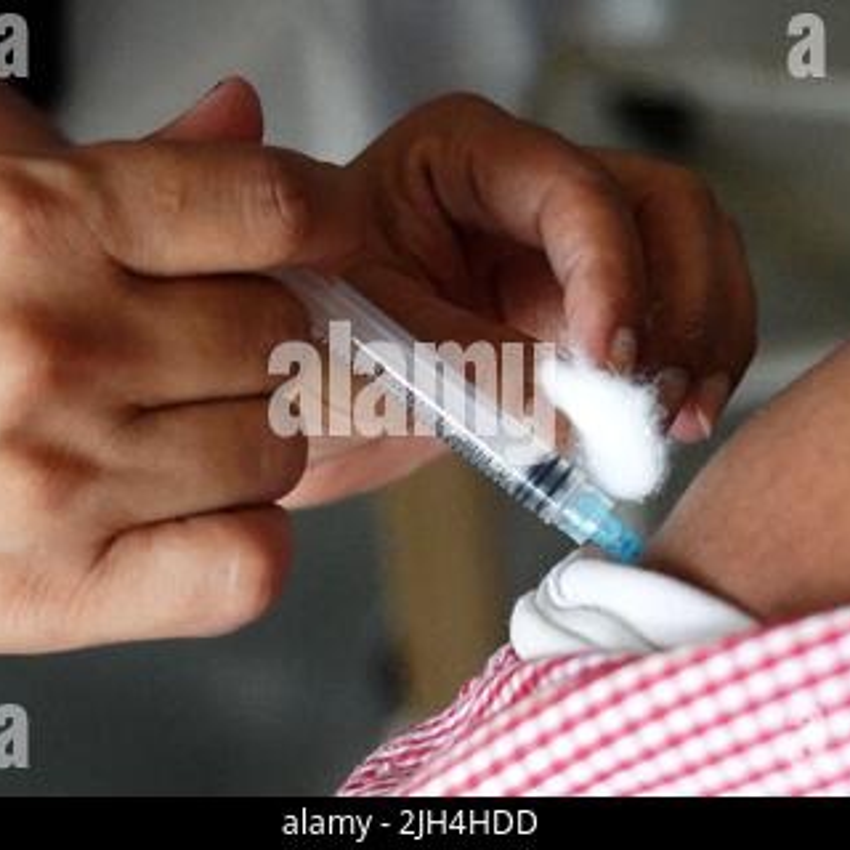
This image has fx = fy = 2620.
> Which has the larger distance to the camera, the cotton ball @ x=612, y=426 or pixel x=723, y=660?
The cotton ball @ x=612, y=426
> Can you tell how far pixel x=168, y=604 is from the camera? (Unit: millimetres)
495 mm
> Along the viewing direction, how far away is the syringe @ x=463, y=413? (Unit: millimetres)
502 mm
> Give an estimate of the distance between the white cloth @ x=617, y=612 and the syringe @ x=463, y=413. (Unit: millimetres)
65 mm
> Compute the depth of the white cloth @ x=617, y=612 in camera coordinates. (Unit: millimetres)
453 mm
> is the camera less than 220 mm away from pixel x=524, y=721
No
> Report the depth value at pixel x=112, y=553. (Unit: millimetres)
490 mm
